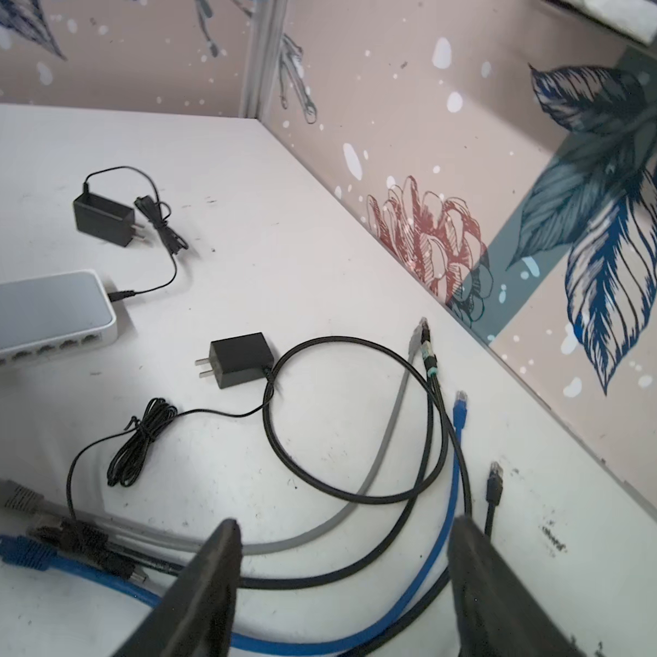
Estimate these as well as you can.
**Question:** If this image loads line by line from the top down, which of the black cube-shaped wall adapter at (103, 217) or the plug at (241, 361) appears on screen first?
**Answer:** The black cube-shaped wall adapter

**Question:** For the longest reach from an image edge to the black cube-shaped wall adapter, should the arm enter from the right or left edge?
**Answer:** Right

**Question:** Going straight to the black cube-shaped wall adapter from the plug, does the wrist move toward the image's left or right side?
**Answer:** Left

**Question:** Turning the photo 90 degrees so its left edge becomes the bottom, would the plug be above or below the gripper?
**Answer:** Below

